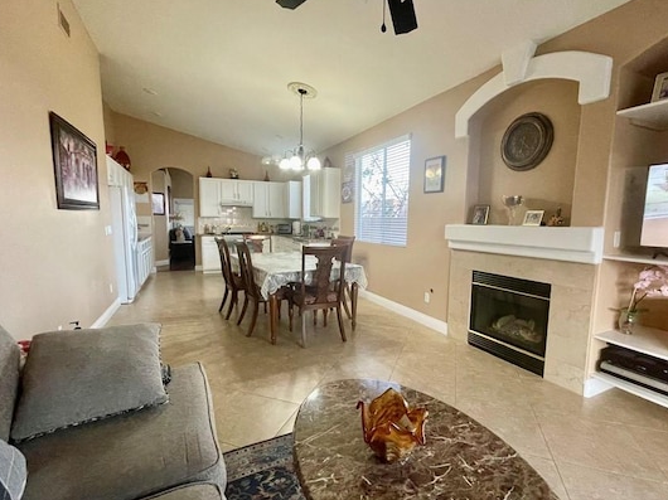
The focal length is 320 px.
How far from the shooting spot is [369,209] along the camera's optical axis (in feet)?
16.7

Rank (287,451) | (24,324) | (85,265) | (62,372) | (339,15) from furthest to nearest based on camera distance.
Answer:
(85,265) > (339,15) > (24,324) > (287,451) > (62,372)

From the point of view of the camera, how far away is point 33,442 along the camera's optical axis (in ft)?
3.72

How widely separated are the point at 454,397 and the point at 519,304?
46.1 inches

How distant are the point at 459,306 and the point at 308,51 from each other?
3021mm

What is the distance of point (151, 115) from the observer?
6460mm

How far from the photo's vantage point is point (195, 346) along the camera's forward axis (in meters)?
3.12

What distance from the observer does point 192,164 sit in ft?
24.3

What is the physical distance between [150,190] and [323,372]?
246 inches

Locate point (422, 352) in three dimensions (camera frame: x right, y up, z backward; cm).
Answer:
(87, -100, -307)

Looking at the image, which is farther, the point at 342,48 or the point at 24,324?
the point at 342,48

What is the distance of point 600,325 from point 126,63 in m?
5.89

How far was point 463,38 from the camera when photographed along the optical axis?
2645mm

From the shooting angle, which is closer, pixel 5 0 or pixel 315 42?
pixel 5 0

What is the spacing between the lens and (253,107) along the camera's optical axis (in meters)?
4.94

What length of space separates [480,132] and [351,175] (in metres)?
2.53

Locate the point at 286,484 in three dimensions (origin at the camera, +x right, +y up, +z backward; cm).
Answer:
(-22, -111, -149)

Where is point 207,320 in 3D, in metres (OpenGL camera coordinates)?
(-1.54, -0.87, -3.94)

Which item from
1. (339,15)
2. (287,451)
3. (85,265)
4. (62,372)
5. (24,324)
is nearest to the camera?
(62,372)

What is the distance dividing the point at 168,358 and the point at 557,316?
329cm

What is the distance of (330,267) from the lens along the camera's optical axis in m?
3.13

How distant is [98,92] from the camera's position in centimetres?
407

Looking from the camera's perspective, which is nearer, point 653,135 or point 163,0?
point 653,135
